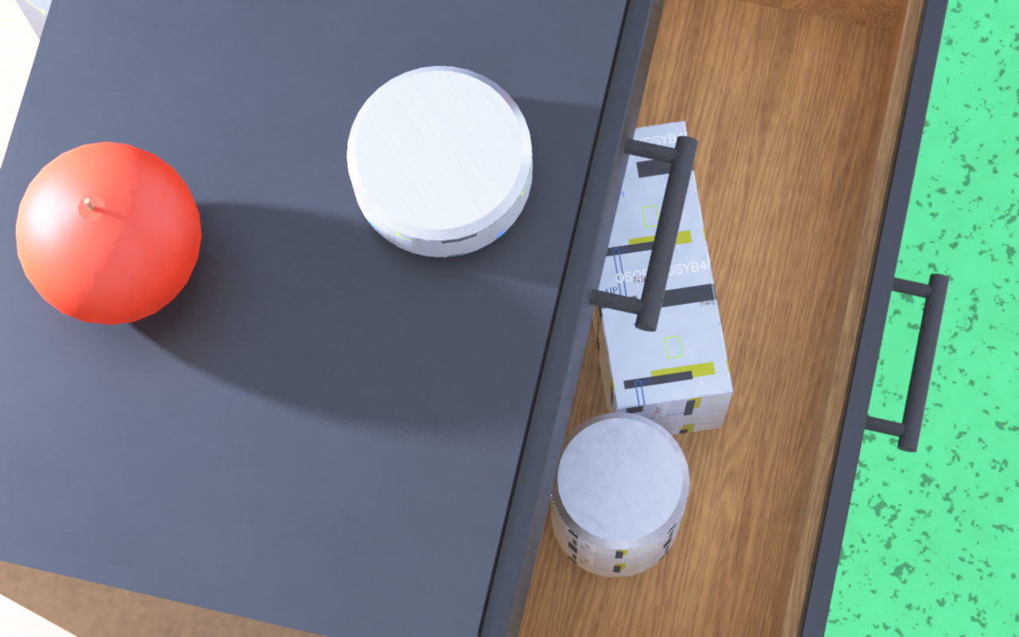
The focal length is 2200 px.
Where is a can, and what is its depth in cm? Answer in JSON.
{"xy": [440, 161], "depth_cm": 100.6}
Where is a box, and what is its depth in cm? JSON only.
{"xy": [689, 330], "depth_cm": 119.8}
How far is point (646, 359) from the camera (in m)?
1.195
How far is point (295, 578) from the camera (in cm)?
99.3
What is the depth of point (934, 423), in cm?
213.5
